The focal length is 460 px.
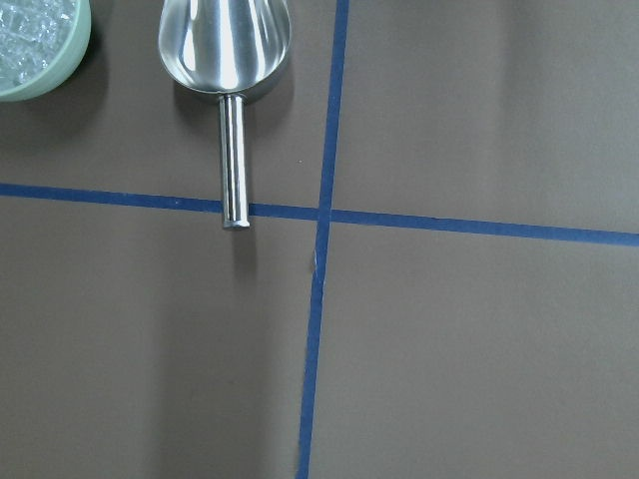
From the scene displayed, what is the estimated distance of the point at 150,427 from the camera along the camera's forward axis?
0.36 metres

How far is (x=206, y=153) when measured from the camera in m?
0.37

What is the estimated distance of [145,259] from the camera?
1.207ft

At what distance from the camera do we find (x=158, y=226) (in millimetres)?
369

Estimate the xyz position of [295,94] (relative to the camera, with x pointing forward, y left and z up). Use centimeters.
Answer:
(37.0, 2.1, 11.5)

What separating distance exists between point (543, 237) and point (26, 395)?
0.43 meters

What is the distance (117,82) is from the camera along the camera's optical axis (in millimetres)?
373

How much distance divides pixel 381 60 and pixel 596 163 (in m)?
0.19

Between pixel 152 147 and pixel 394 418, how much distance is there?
28.8cm

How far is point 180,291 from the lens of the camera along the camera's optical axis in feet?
1.20

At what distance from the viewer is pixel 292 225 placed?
36.6 cm

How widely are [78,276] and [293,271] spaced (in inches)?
6.76

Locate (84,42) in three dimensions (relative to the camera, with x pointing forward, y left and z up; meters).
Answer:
(0.340, 0.174, 0.145)

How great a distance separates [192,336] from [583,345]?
30.6cm

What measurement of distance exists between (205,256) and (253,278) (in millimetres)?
42

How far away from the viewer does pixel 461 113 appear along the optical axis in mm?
366

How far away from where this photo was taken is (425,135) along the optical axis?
366mm

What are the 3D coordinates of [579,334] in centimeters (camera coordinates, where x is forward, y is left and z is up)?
(35.8, -20.1, -7.5)
